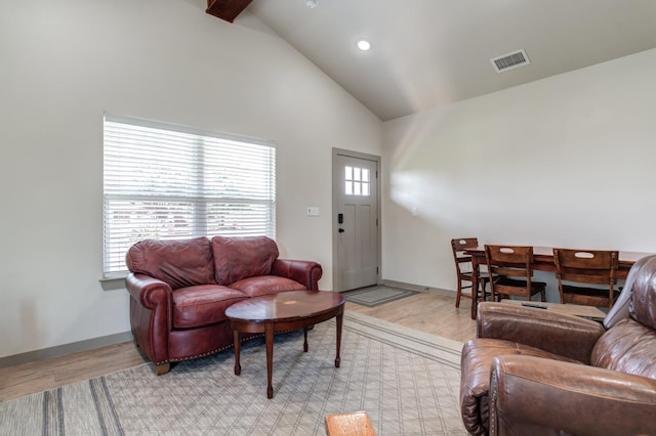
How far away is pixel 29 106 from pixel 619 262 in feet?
16.1

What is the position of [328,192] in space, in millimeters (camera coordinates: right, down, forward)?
(7, -357, 4609)

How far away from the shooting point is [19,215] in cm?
254

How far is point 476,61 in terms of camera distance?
3736 mm

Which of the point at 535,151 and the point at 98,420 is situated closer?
the point at 98,420

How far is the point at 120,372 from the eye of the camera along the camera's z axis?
239cm

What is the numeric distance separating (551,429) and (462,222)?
3.60 metres

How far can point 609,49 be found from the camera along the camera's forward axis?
319cm

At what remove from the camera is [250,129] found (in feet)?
12.6

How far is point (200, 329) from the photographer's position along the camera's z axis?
8.07 ft

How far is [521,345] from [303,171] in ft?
10.6

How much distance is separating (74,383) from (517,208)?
180 inches

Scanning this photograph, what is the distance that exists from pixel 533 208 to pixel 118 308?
14.8 feet

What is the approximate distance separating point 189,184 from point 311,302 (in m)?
1.92

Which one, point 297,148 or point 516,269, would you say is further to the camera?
point 297,148

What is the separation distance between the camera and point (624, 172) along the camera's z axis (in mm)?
3229

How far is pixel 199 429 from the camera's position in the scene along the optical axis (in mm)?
1738

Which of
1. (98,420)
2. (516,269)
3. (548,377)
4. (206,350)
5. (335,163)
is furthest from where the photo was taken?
(335,163)

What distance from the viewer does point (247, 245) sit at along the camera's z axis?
135 inches

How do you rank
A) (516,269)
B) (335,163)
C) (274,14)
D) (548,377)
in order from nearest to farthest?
1. (548,377)
2. (516,269)
3. (274,14)
4. (335,163)

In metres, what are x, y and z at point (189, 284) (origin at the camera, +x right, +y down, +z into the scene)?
(-1.27, 0.61, 2.97)

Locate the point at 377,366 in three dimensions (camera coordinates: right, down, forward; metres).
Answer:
(0.38, 1.13, 2.46)

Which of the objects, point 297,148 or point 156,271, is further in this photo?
point 297,148
